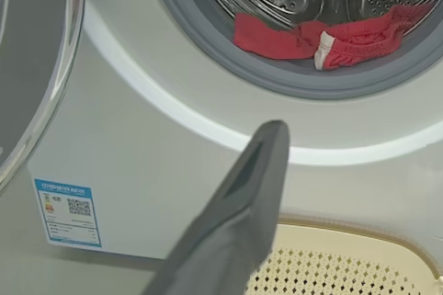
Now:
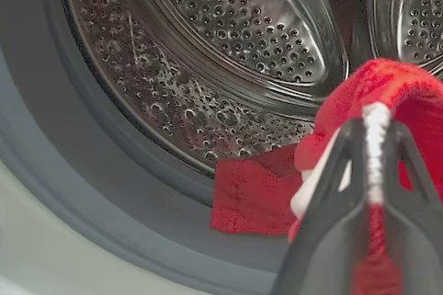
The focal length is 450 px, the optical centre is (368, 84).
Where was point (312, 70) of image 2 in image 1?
[296, 2]
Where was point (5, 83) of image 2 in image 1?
out of view
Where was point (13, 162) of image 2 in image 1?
out of view
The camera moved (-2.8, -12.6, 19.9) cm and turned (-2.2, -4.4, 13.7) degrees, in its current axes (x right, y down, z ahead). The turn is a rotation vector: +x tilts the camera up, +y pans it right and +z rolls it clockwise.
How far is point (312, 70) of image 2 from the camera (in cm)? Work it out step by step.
In image 1: (296, 2)
Lens distortion: small
With the camera's turn undone = (296, 2) rotated by (2.2, 4.4, -13.7) degrees = (311, 0)
Parallax in y = 0 - 70 = -70 px
Pixels from centre = 0 - 84 = -84 px
Depth = (focal length * move down - pixels from centre * move ahead) / parallax = (450 * (-12.6) - (-84) * 19.9) / (-70) = (-5670 - (-1671.6)) / (-70) = -3998.4 / (-70) = 57.1 cm
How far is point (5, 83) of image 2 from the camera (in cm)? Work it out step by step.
In image 1: out of view, so can't triangulate
Estimated depth ≈ 18.5 cm
